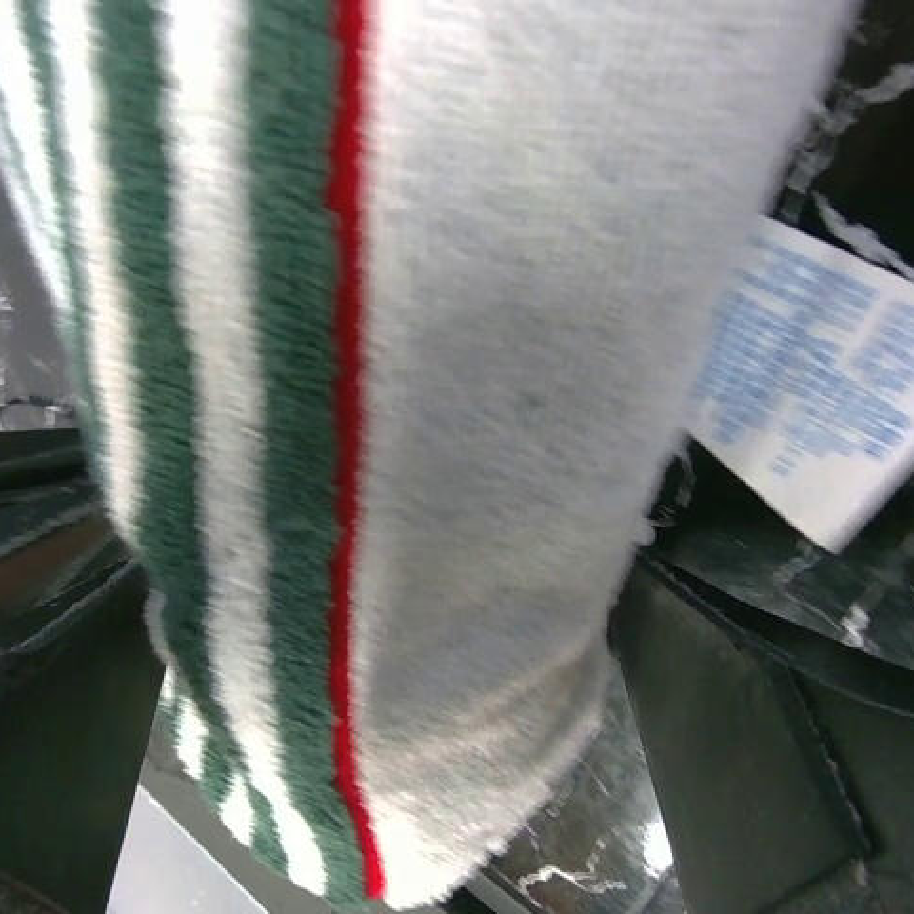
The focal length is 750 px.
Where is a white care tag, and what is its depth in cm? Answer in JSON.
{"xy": [842, 370], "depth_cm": 12.0}
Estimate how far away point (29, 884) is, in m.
0.09
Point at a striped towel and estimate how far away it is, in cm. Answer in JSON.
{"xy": [381, 258], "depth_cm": 7.1}
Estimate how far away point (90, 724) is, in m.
0.11
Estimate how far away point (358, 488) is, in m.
0.08
